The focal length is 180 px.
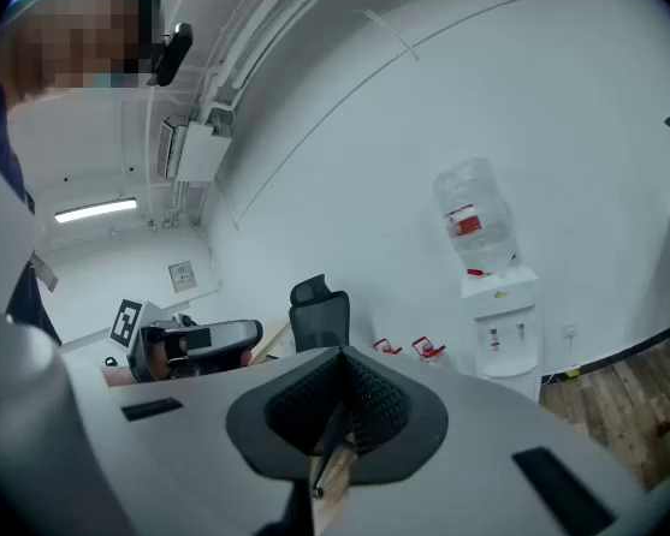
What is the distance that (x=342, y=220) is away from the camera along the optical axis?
4.133 feet

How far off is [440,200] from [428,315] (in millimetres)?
696

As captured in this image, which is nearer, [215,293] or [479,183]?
[479,183]

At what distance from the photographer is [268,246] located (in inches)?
77.32

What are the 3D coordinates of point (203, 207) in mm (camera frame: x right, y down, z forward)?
(-2757, -1229, 3232)

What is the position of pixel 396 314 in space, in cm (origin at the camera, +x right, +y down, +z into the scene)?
(41.0, 31.6, 117.1)

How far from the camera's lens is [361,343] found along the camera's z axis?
144.8 cm

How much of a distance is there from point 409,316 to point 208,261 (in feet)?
14.142

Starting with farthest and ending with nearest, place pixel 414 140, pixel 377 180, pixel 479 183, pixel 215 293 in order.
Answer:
pixel 215 293, pixel 377 180, pixel 414 140, pixel 479 183

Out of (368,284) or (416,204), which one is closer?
(416,204)

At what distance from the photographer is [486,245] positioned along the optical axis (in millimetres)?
547

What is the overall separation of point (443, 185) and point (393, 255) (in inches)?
21.13

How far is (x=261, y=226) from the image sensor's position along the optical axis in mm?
1968

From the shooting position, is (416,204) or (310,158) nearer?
(416,204)

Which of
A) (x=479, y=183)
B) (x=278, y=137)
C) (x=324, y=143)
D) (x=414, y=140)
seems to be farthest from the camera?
(x=278, y=137)

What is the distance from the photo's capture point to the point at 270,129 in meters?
1.498

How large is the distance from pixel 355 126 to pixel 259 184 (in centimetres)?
127.4

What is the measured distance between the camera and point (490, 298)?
0.551m

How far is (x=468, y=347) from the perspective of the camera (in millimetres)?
893

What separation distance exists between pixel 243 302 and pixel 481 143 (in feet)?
11.463

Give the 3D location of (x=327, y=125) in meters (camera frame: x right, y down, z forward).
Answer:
(-0.063, -1.046, 1.115)

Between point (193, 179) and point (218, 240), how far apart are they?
4.499ft

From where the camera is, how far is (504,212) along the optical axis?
19.94 inches
